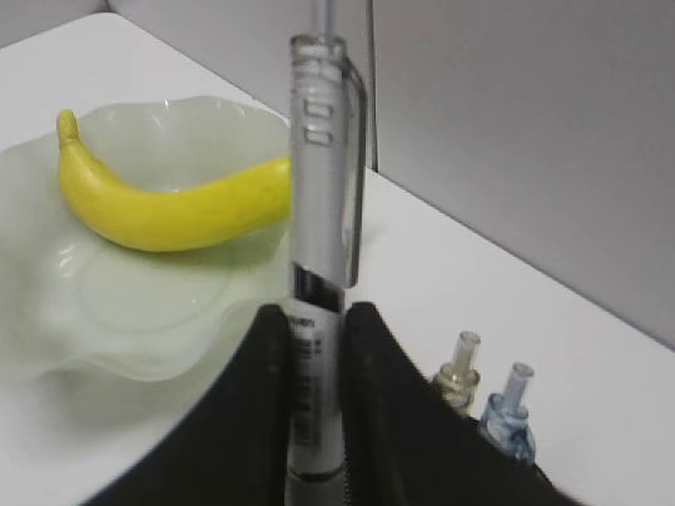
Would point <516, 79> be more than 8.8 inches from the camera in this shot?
Yes.
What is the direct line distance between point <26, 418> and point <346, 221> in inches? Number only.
9.3
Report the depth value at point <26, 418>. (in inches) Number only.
11.2
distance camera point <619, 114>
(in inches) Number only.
10.6
